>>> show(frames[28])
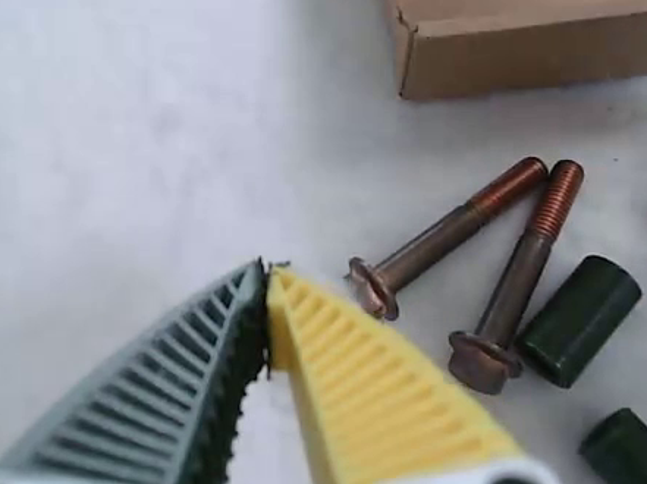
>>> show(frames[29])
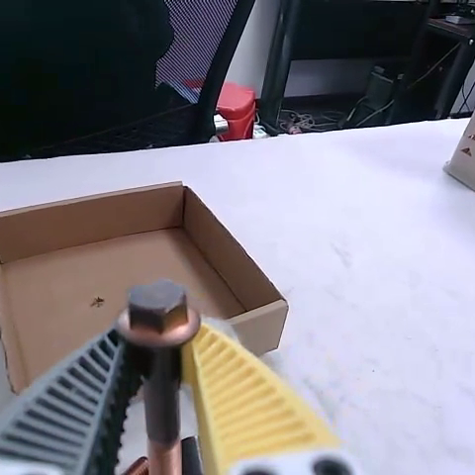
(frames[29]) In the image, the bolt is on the left.
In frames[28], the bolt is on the right.
